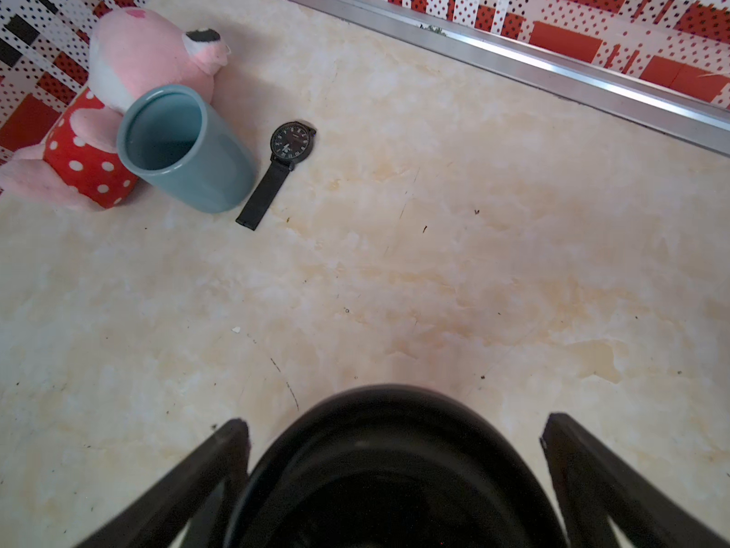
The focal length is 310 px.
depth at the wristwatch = 0.302 m
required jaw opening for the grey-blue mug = 0.071 m
